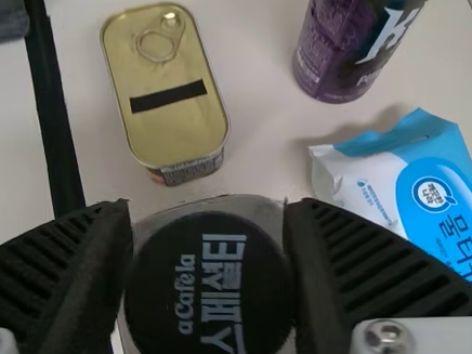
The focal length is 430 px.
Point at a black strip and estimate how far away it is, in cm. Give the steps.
Location: (192, 90)
Endpoints: (131, 106), (204, 87)
Span in pixels = √((204 - 131)² + (106 - 87)²) = 75 px
Actual span ≈ 4.2 cm
Distance = focal length × actual span / span in pixels = 430 × 4.2 / 75 = 24.1 cm
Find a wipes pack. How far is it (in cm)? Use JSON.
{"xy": [408, 179], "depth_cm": 22.3}
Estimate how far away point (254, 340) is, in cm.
8.9
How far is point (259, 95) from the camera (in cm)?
29.2
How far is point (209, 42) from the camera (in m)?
0.302
